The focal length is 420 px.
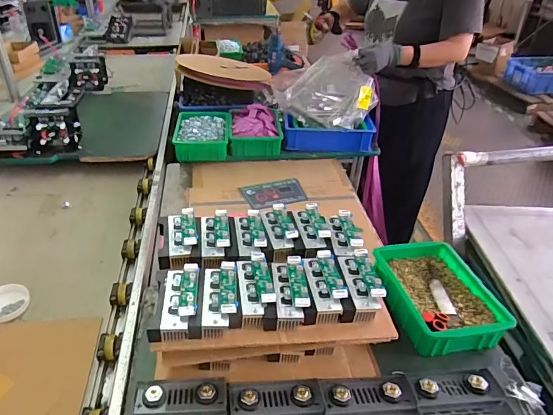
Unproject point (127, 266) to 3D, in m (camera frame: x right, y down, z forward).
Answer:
(-0.371, 0.146, 1.004)

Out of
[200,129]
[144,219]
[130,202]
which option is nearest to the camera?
[144,219]

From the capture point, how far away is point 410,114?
1606mm

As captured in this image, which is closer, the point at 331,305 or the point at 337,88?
the point at 331,305

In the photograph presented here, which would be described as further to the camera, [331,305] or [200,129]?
[200,129]

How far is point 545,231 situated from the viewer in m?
1.22

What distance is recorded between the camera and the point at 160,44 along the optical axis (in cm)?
252.9

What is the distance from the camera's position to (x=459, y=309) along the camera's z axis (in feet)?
2.77

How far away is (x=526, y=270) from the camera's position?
1.07 metres

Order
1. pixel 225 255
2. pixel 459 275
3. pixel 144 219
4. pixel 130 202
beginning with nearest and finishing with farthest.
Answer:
pixel 225 255 → pixel 459 275 → pixel 144 219 → pixel 130 202

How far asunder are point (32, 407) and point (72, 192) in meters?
0.69

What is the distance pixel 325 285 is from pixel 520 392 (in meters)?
0.39

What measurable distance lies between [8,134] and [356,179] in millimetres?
1201

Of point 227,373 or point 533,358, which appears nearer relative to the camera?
point 227,373

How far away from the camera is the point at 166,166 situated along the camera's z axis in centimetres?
138.5

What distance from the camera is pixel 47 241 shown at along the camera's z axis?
43.24 inches

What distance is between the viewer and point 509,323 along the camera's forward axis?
818 mm

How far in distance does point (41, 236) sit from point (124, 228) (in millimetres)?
239

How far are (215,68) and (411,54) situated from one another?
721 mm

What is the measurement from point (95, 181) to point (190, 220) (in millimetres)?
666

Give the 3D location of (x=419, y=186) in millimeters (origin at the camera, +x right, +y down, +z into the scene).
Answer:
(585, -87, 1771)

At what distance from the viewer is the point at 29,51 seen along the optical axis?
197.9 cm

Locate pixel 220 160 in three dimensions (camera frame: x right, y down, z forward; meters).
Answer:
(-0.189, -0.158, 1.392)
